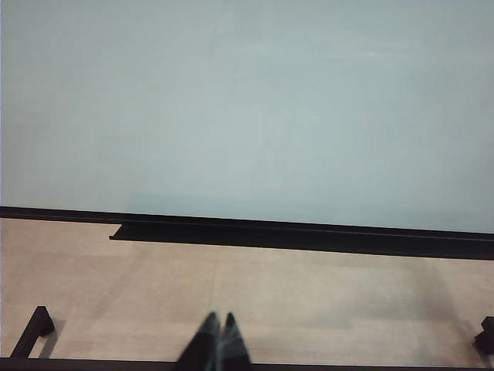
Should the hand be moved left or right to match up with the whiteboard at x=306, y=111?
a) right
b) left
a) right
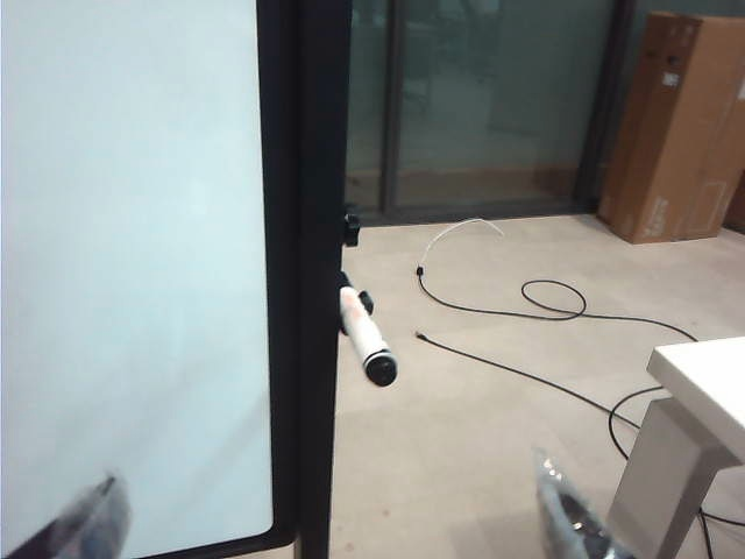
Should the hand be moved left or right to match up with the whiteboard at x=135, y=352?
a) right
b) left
b) left
